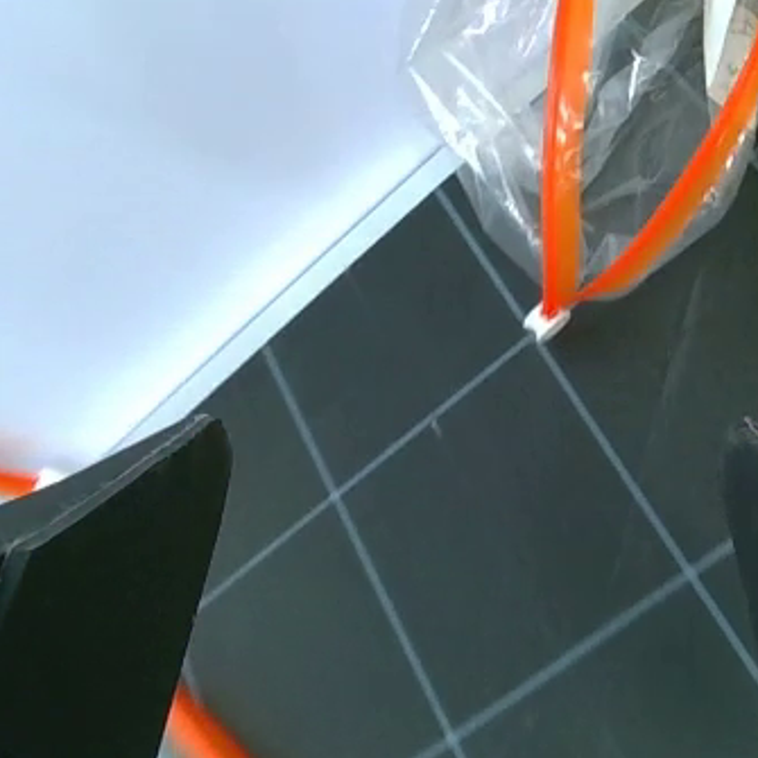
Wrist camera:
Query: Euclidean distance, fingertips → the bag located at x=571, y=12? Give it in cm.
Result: I'd put it at 18.4 cm.
